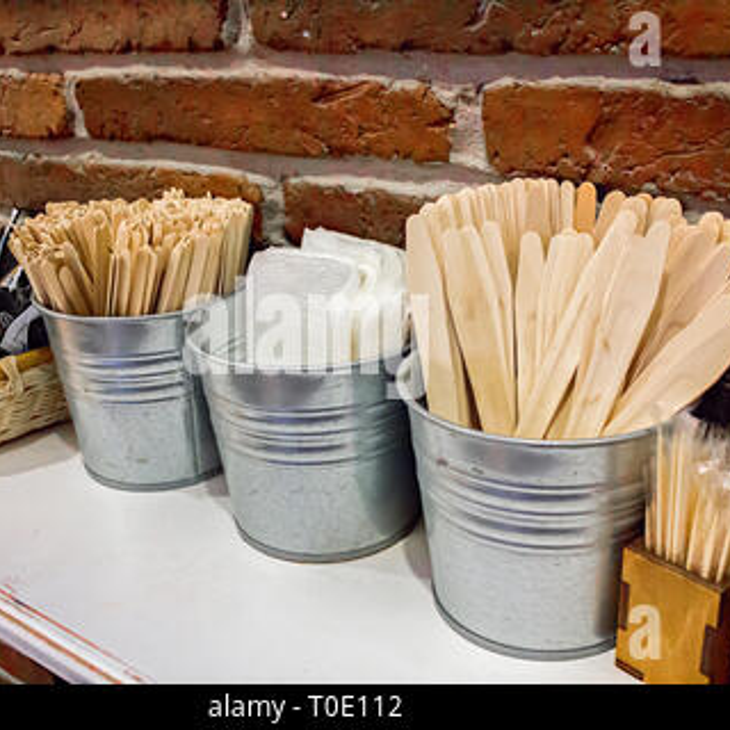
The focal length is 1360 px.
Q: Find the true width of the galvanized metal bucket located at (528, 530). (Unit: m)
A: 0.123 m
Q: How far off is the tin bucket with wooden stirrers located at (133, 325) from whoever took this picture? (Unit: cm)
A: 76.3 cm
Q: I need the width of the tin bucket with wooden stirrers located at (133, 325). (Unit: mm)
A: 108 mm
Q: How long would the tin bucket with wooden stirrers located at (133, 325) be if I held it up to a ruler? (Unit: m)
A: 0.165 m
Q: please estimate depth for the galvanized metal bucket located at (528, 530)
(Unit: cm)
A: 62.4 cm
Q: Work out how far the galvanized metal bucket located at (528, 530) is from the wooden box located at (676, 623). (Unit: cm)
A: 7.8 cm
